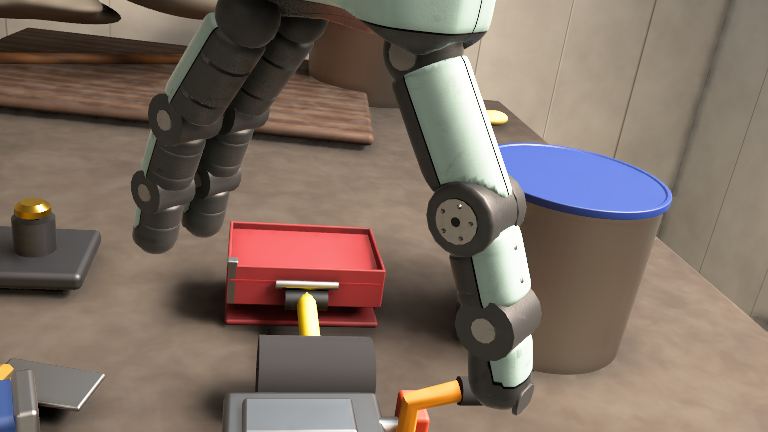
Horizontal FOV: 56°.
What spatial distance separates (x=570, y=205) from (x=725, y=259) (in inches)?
79.43

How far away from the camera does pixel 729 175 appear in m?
2.494

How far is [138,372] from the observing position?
736mm

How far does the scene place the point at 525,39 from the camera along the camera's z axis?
2473 millimetres

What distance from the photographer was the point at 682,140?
2.735 meters

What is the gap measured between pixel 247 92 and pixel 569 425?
1.849 ft

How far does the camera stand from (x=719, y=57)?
2.578 metres

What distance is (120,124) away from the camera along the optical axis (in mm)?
1452

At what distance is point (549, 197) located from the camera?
76.1 centimetres

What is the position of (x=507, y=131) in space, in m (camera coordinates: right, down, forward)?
(0.305, -0.209, 1.780)

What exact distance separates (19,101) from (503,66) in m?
1.599

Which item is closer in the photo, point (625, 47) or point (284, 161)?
point (284, 161)

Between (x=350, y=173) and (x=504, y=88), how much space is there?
4.342 feet

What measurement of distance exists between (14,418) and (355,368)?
0.943ft

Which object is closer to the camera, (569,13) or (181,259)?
(181,259)

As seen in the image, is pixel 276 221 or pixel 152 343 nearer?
pixel 152 343

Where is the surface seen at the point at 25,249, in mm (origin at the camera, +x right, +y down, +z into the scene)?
(-424, 40, 851)

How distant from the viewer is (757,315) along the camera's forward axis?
232.7cm

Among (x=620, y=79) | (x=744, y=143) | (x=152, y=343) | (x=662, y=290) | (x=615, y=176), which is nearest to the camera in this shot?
(x=152, y=343)

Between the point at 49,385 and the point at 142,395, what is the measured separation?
0.279ft

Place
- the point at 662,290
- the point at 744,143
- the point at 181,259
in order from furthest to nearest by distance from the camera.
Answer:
the point at 744,143, the point at 662,290, the point at 181,259

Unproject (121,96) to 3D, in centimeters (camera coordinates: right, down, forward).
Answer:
(-54.8, -25.0, 150.3)

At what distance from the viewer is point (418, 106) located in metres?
0.250
